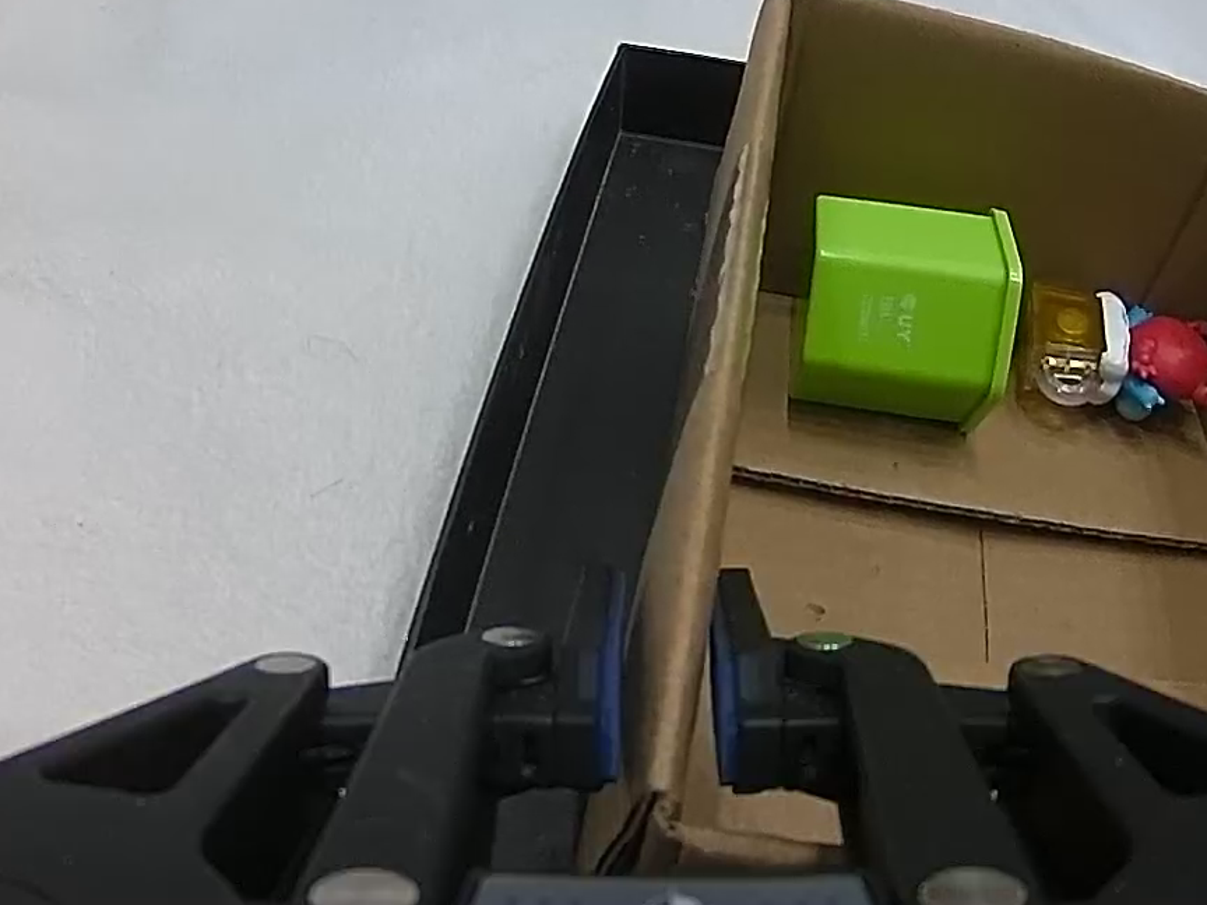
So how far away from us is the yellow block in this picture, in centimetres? From the viewpoint of this photo, the yellow block is 26.2 centimetres away.
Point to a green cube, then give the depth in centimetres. <900, 328>, 23.3 centimetres
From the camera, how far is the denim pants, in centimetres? I can't find the denim pants in this picture.
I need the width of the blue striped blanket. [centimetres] I can't spot any blue striped blanket.
